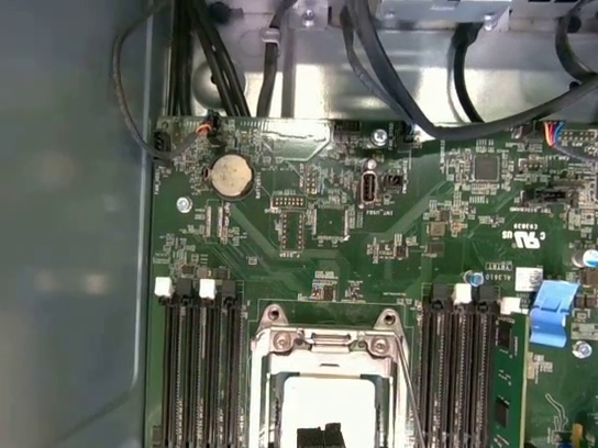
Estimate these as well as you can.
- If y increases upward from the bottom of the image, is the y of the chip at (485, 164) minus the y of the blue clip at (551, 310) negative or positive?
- Positive.
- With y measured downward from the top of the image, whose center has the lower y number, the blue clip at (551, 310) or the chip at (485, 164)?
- The chip.
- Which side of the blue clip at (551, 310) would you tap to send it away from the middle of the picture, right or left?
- Left.
